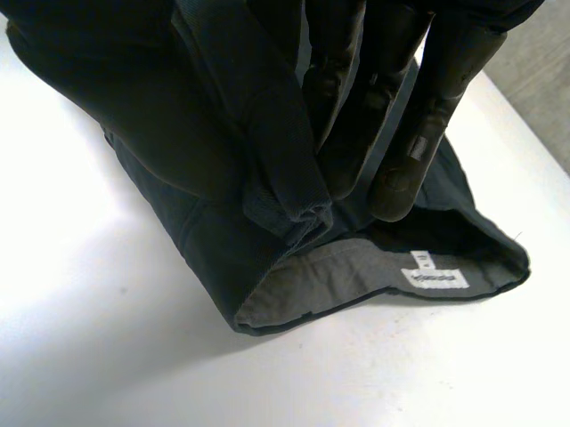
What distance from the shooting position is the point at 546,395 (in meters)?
0.272

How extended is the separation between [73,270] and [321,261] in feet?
0.480

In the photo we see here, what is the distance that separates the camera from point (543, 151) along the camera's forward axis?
0.611 m

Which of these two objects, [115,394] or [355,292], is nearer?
[115,394]

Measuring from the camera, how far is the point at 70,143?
20.7cm

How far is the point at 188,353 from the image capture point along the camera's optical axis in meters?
0.180

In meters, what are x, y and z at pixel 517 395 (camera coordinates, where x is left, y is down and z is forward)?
(-0.174, 0.137, 0.257)

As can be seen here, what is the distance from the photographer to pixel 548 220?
458 millimetres

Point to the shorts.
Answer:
(195, 240)

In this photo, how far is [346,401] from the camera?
0.200m

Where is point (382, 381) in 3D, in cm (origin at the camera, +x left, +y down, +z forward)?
(-6.2, 10.5, 21.5)

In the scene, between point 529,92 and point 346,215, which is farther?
point 529,92

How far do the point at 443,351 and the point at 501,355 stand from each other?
0.210ft

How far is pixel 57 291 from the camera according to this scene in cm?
17.1

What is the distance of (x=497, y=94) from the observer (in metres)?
0.656

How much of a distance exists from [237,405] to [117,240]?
108mm

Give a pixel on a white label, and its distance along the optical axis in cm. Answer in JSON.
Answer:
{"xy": [436, 281], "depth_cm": 27.1}

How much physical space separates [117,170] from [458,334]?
263 millimetres
